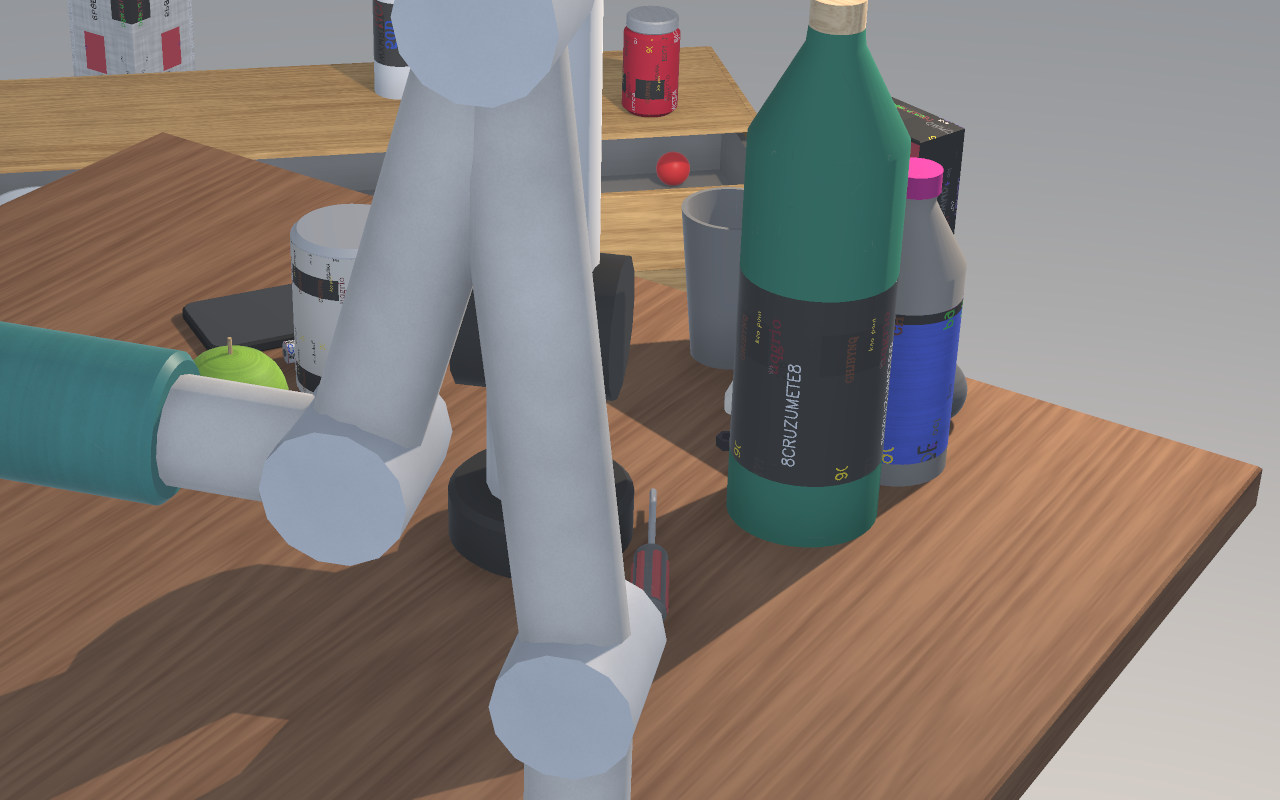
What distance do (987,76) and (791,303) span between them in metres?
3.13

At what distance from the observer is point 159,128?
8.725 ft

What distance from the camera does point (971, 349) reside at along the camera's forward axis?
337.8 cm

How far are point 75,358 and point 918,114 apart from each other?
708 mm

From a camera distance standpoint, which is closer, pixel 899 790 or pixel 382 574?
pixel 899 790

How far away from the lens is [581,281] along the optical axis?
818 mm

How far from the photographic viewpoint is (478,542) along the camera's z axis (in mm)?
1314

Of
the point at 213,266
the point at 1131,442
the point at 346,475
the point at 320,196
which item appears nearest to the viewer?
the point at 346,475

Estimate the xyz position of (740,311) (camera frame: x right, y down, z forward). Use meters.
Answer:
(0.055, -0.049, 1.322)

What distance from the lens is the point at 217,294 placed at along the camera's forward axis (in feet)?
5.29

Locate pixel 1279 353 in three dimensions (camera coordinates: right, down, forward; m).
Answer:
(0.907, -0.066, 3.396)

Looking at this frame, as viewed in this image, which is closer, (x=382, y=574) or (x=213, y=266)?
(x=382, y=574)

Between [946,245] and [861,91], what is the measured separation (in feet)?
0.49

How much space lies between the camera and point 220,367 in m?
1.40

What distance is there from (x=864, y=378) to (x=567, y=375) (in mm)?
509

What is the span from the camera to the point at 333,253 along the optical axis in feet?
4.68

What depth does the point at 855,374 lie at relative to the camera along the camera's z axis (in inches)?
51.52

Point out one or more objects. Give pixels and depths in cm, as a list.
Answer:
- bottle (817, 291): 127.9 cm
